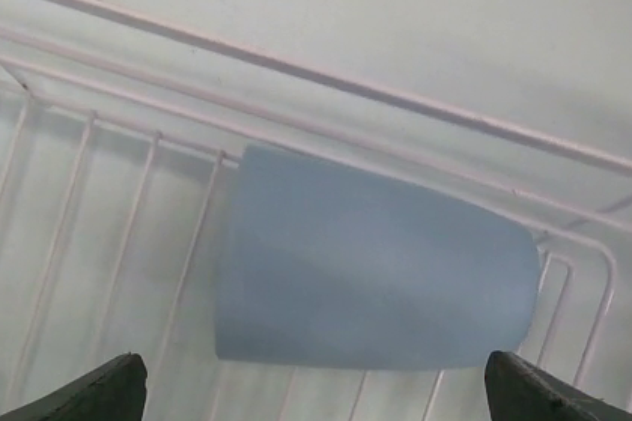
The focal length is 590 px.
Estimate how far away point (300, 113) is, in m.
0.275
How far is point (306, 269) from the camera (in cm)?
18.9
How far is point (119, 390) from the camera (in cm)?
13.1
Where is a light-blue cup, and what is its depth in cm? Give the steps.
Location: (369, 280)
Endpoints: (218, 249), (538, 281)
Size in pixels = √((538 - 218)² + (281 - 249)²) = 322 px
Actual size ≈ 11.0 cm
Depth = focal length · actual size / size in pixels = 590 · 11.0 / 322 = 20.2 cm
